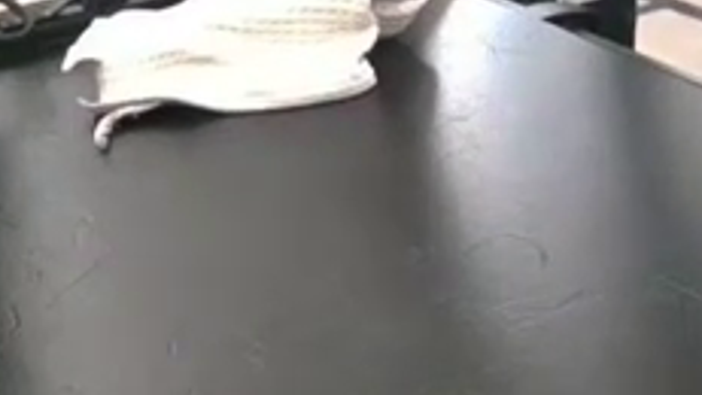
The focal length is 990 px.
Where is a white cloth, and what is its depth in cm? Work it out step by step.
Location: (256, 50)
Endpoints: (97, 73), (422, 8)
Size in pixels = √((422 − 97)² + (73 − 8)²) = 331 px
Actual size ≈ 19.6 cm
Distance = focal length × actual size / size in pixels = 990 × 19.6 / 331 = 58.6 cm
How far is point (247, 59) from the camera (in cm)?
55.2
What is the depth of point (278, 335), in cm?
36.4
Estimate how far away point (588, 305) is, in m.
0.353
